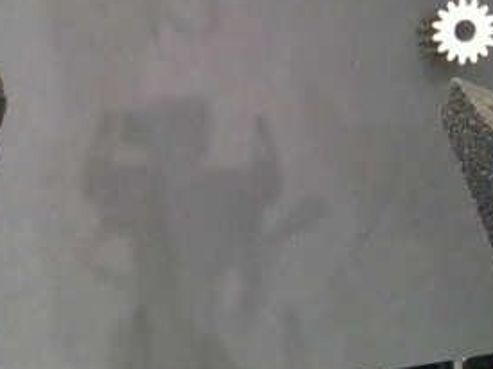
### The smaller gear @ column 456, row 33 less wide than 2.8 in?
Yes

